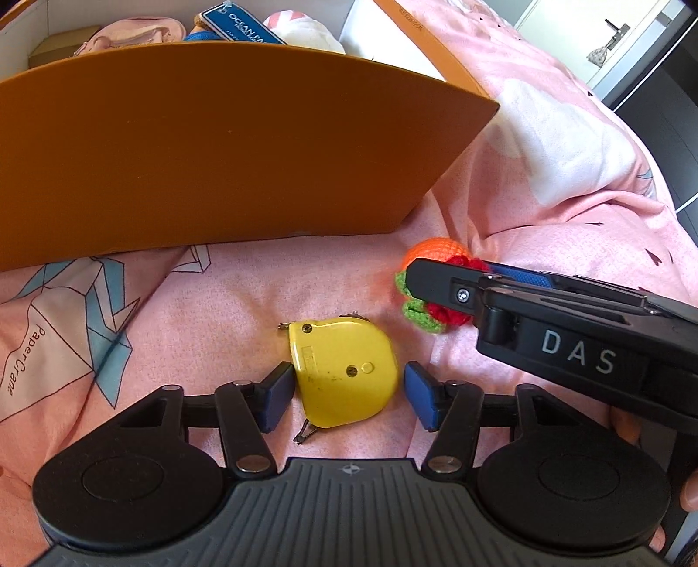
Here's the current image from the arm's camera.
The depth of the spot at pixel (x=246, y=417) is 3.1 inches.
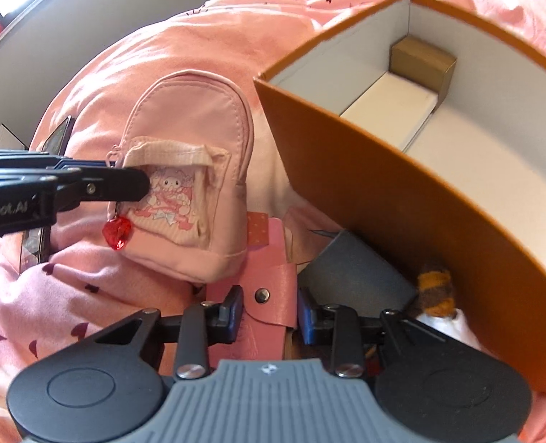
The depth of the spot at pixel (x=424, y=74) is 7.8 inches.
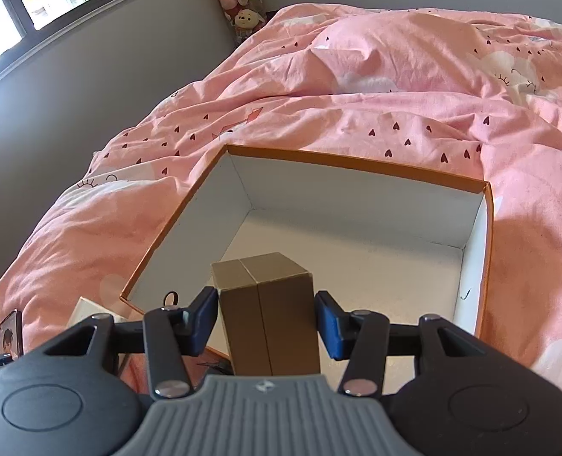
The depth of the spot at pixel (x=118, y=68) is 51.1 inches.
